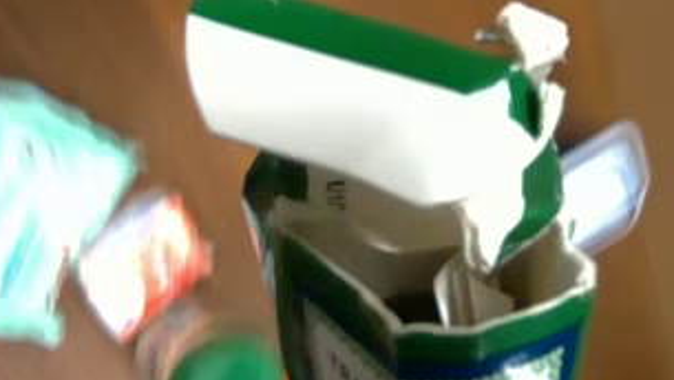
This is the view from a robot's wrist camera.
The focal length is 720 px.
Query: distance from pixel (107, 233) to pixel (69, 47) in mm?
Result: 108
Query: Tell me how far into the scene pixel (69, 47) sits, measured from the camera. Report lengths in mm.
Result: 432
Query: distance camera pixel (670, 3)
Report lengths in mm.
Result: 586
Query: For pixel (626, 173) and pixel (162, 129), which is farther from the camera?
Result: pixel (626, 173)
